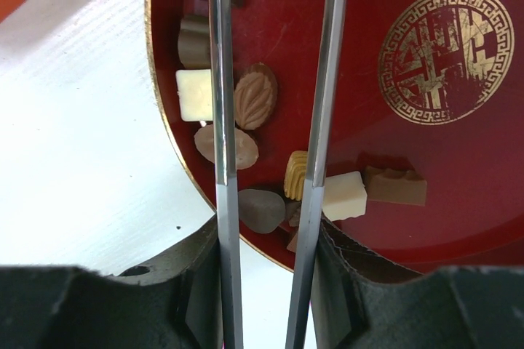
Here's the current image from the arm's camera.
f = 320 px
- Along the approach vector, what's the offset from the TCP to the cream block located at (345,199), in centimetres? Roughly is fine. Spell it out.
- two centimetres
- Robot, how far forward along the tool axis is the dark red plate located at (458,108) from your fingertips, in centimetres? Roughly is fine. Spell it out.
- six centimetres
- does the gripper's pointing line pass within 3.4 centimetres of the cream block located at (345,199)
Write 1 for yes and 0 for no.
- 0
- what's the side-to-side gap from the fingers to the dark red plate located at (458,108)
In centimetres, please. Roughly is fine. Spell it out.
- eleven centimetres right
